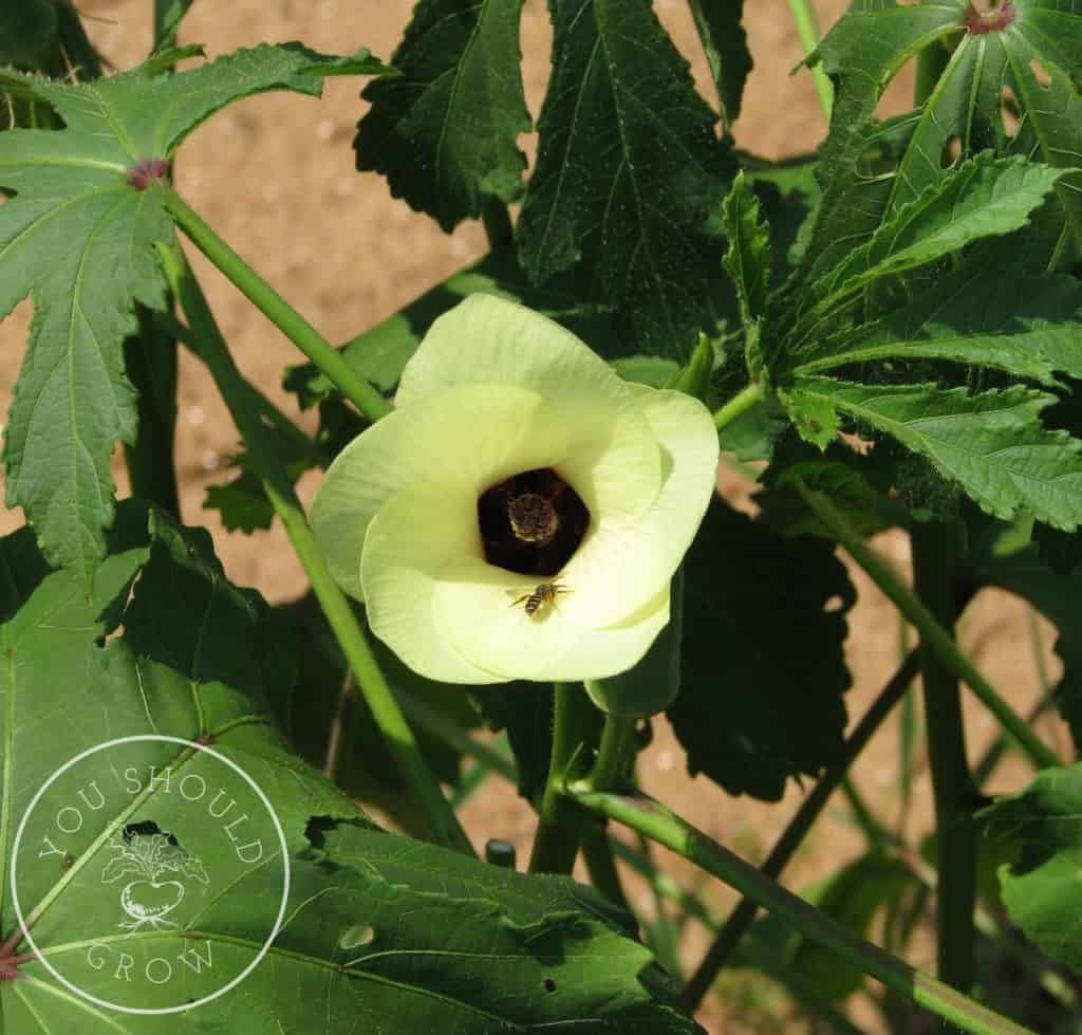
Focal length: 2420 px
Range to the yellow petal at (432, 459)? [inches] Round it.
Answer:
18 inches.
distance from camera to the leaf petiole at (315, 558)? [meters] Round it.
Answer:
About 0.53 meters.
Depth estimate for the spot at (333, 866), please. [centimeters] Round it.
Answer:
It's about 48 centimeters away.
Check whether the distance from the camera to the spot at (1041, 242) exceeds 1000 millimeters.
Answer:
no
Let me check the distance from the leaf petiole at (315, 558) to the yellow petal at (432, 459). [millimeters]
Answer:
93 millimeters or so.
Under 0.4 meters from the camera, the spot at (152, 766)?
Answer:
no
